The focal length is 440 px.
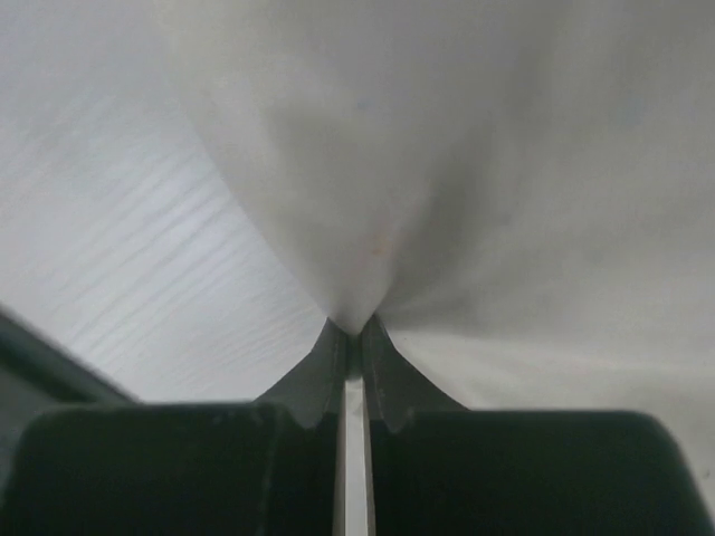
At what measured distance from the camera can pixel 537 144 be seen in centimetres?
11.5

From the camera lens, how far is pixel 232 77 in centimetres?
11.2

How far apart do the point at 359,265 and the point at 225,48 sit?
0.236 ft

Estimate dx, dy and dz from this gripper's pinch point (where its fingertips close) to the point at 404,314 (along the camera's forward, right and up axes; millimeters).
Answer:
(3, 17, 3)

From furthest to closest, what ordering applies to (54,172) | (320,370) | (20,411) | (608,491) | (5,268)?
1. (20,411)
2. (5,268)
3. (54,172)
4. (320,370)
5. (608,491)

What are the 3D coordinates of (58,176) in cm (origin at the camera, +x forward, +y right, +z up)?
(13.4, -9.3, 3.0)

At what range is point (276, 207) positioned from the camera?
0.133m

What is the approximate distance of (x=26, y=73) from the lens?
11.6 centimetres

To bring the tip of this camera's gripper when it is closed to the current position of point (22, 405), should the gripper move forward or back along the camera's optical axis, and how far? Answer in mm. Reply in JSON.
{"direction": "forward", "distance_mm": 54}

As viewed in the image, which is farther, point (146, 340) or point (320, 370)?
point (146, 340)

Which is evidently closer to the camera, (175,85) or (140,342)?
(175,85)

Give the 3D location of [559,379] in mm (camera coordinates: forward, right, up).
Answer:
(167, 77, -40)

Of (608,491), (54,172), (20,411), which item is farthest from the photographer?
(20,411)

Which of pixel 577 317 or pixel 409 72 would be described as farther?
pixel 577 317

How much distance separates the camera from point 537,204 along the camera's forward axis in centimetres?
12.5

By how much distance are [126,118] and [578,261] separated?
5.49 inches

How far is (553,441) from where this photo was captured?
0.031m

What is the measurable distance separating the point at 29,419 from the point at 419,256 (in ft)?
0.678

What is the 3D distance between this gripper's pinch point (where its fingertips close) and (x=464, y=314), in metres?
0.038

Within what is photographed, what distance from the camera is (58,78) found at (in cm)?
11.6

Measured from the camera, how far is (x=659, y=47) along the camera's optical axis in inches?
3.89

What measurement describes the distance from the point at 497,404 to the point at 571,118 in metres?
0.115

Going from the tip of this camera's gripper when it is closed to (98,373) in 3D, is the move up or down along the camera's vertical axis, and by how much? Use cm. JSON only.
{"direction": "down", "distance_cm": 2.6}

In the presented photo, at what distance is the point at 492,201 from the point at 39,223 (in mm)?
147

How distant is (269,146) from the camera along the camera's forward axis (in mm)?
122

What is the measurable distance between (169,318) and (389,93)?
0.117 metres

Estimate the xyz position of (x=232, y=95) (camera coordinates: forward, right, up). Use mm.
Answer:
(115, -33, 47)
